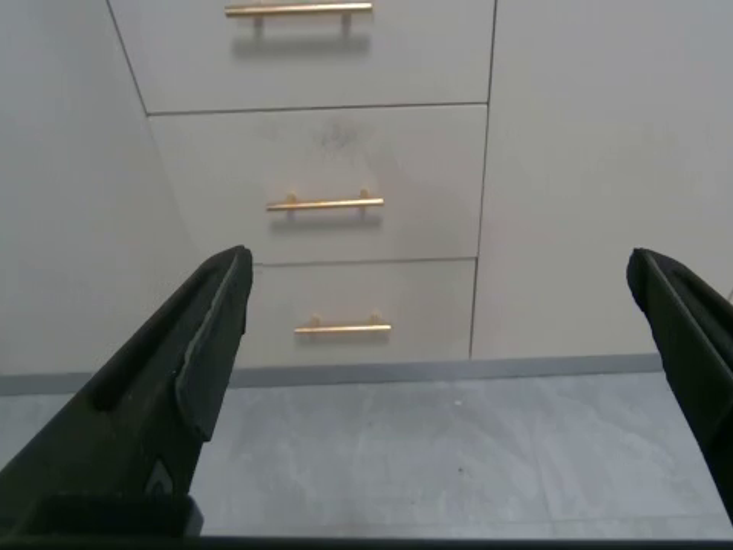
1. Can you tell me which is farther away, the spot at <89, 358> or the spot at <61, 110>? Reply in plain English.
Of the spot at <89, 358> and the spot at <61, 110>, the one farther from the camera is the spot at <89, 358>.
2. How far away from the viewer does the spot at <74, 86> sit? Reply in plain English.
Looking through the camera, the spot at <74, 86> is about 0.593 m away.
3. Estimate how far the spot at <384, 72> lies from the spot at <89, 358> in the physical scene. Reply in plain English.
A string stretched from the spot at <89, 358> to the spot at <384, 72> would measure 0.724 m.
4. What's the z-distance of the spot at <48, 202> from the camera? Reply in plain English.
From where the picture was taken, the spot at <48, 202> is about 0.700 m away.
